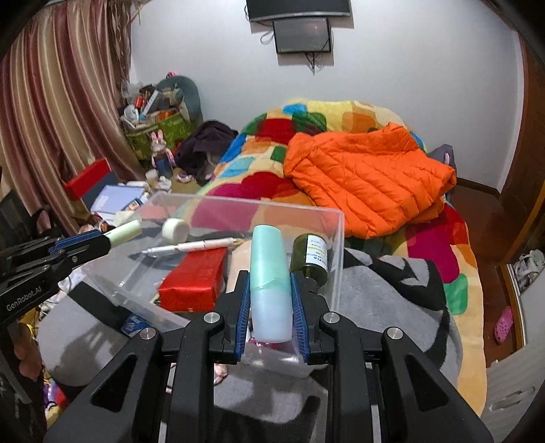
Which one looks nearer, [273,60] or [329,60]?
[329,60]

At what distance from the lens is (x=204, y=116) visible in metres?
1.713

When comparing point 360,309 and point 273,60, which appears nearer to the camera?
point 360,309

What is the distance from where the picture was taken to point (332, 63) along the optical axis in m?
1.151

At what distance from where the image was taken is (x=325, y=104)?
75.3 cm

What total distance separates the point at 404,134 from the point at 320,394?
0.651m

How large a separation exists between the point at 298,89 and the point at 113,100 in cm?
168.8

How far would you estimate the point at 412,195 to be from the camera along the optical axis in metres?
0.368

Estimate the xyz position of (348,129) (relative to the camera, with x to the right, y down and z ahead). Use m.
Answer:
(0.316, -0.379, 0.718)

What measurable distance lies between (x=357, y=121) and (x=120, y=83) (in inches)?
84.23

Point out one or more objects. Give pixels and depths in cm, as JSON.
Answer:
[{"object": "red packet", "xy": [193, 272], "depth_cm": 20.3}, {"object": "dark green bottle", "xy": [312, 256], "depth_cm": 21.1}, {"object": "orange puffer jacket", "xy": [368, 177], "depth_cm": 43.2}, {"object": "grey blanket", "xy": [381, 292], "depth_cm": 19.7}, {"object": "multicoloured quilt", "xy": [258, 184], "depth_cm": 53.8}, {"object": "white tape roll", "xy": [174, 229], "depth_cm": 27.4}]

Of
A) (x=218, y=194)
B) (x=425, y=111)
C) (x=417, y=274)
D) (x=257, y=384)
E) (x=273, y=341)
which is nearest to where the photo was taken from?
(x=273, y=341)

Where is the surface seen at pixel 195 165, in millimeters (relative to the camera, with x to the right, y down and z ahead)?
(-367, -308, 988)

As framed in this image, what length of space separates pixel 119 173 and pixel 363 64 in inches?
87.40

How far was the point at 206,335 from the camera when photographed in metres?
0.067

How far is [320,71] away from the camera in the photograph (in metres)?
1.224

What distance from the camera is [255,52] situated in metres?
1.228

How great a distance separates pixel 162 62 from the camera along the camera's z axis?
1363 millimetres
